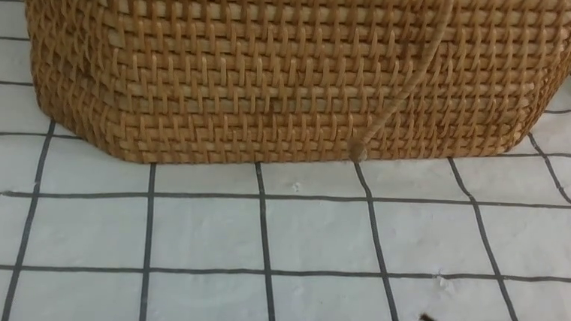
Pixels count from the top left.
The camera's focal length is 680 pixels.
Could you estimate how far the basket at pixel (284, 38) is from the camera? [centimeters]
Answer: 26.7 centimeters, roughly.
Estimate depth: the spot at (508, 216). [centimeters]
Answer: I'd say 30.1 centimeters.
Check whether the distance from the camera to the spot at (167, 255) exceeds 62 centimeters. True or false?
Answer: False
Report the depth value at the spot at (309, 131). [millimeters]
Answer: The camera is 300 millimeters from the spot at (309, 131).
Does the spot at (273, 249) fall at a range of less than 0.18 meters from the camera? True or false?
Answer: False
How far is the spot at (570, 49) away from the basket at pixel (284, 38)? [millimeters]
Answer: Around 129 millimeters, point to point.
